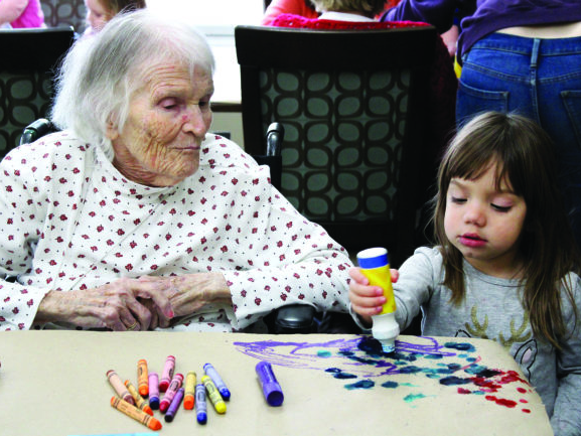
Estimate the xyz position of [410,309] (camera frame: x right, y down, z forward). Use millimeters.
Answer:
(246, 188, 1468)

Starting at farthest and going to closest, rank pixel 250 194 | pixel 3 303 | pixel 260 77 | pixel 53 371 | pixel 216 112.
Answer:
pixel 216 112 > pixel 260 77 > pixel 250 194 > pixel 3 303 > pixel 53 371

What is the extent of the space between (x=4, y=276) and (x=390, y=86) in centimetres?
141

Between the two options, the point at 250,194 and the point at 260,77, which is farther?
the point at 260,77

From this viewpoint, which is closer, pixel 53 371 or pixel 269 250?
pixel 53 371

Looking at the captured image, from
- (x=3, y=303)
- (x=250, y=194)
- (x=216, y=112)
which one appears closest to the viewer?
(x=3, y=303)

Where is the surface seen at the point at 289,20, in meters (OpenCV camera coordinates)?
(0.00, -0.69, 2.50)

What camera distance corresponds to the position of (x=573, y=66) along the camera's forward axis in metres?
1.92

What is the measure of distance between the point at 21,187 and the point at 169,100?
0.39m

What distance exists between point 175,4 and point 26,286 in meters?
3.33

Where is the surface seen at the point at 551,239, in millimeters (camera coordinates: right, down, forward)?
(567, 46, 1564)

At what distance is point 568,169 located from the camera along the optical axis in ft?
6.64

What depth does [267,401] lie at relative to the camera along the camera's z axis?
1026 mm

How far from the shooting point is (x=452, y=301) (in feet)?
5.14

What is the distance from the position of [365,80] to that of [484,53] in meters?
0.49

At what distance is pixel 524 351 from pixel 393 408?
600mm

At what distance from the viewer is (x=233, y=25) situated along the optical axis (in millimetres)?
4431

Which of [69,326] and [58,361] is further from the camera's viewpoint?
[69,326]

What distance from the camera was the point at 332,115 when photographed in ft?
8.17

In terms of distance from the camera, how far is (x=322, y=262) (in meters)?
1.65

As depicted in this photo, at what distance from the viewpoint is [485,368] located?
45.1 inches

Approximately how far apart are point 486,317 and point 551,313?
130 mm

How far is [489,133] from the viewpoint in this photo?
1.55 m
